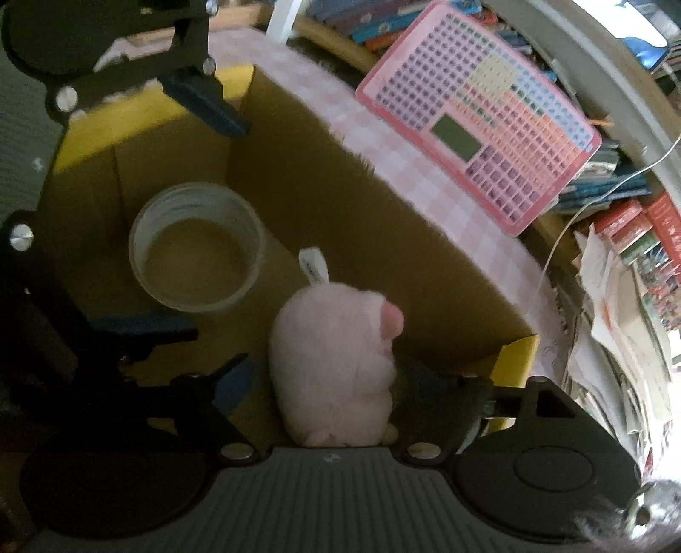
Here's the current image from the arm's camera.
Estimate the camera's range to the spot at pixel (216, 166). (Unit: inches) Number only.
9

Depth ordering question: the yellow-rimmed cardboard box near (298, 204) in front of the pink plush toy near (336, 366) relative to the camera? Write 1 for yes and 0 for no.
0

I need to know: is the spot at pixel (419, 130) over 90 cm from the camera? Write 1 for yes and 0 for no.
0

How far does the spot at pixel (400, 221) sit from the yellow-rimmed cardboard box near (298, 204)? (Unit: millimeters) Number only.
77

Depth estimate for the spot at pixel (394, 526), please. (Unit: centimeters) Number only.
4

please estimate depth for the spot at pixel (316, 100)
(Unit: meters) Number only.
0.38

